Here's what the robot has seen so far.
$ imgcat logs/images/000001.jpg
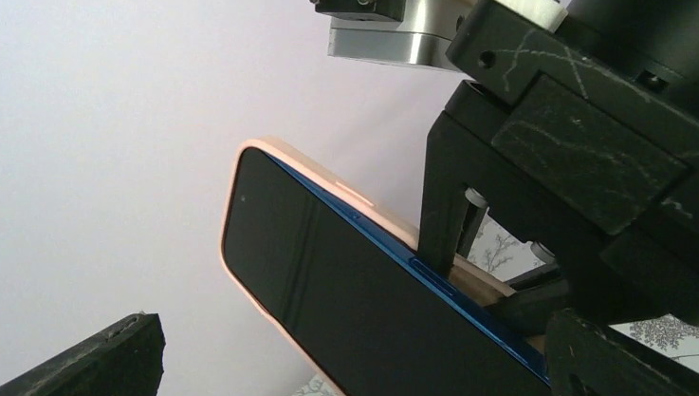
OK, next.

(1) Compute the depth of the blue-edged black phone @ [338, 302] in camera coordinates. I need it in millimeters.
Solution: About 151 mm.
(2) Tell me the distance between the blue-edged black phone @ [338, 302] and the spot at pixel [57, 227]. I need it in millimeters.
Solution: About 314 mm.
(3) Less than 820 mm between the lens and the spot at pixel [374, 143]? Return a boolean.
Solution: True
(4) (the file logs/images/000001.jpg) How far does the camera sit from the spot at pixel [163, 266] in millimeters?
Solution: About 389 mm.
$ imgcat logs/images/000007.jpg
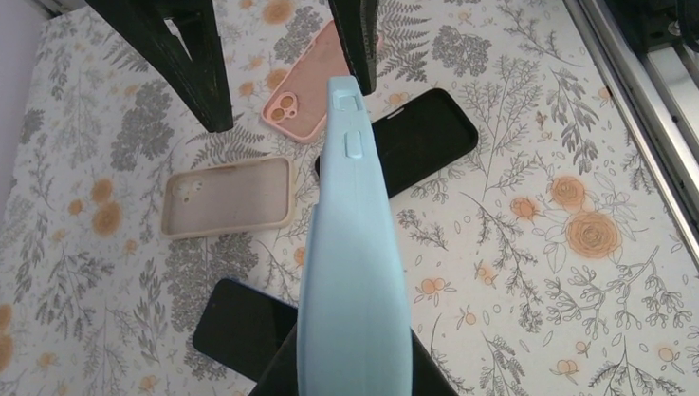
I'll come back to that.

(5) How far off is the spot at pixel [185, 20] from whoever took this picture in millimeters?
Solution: About 203 mm.
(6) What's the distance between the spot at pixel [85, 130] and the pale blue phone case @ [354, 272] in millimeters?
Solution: About 589 mm.
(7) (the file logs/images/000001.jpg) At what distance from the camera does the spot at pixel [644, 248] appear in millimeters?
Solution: About 72 mm.
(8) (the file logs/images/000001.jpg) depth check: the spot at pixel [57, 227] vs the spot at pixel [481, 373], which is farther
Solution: The spot at pixel [57, 227].
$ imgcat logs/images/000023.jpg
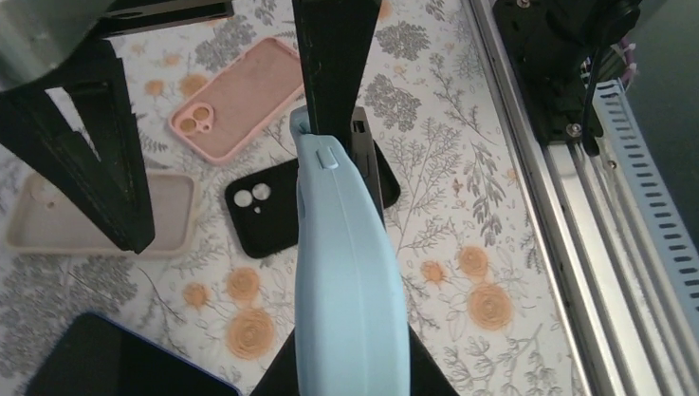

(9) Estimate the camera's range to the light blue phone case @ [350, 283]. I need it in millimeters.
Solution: About 63 mm.
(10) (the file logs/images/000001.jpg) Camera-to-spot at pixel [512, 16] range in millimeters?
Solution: About 72 mm.
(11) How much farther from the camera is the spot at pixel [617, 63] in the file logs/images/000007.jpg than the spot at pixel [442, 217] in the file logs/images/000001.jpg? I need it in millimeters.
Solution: 262 mm.
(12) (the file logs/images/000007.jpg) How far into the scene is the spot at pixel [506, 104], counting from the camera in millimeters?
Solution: About 395 mm.
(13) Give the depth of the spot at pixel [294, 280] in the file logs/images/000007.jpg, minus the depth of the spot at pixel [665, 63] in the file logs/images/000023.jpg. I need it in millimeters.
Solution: -90 mm.
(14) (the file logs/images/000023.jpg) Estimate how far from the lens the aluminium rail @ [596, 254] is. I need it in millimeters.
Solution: About 383 mm.
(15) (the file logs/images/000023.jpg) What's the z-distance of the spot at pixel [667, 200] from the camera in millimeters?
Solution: About 409 mm.
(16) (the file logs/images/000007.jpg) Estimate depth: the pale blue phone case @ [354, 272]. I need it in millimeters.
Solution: About 63 mm.
